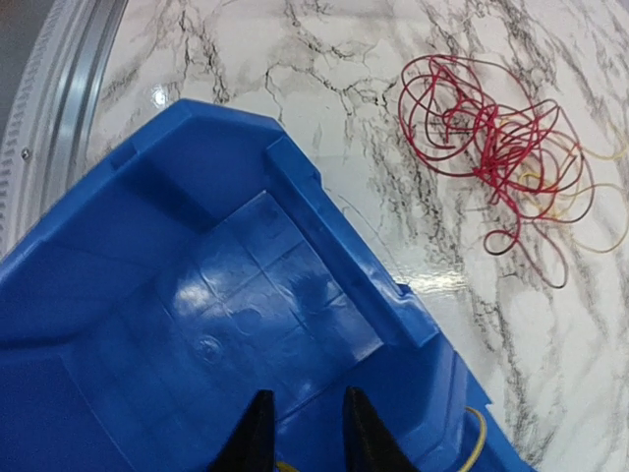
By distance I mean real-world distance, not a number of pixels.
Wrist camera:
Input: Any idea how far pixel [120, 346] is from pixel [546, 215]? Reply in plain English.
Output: 13.0 inches
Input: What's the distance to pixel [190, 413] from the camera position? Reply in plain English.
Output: It's roughly 7.6 inches from the lens.
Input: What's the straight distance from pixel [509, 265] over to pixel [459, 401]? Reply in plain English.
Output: Estimated: 5.3 inches.
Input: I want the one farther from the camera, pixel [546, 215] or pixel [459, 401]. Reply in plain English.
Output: I'd go with pixel [546, 215].
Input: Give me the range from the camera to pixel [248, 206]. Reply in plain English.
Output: Close to 8.5 inches.
